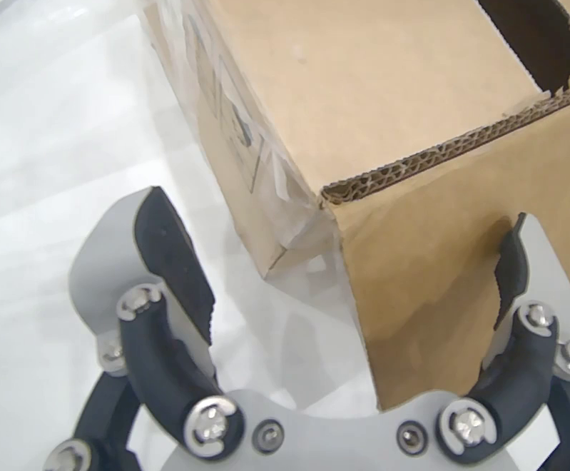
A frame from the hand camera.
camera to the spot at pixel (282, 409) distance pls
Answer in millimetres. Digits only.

66

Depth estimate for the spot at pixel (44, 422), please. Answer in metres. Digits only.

0.210

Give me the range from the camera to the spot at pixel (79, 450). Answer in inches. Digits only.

3.0

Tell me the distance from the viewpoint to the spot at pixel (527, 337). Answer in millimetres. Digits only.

73

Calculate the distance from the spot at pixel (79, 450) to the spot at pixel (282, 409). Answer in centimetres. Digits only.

4.3

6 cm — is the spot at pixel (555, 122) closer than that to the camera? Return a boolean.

False

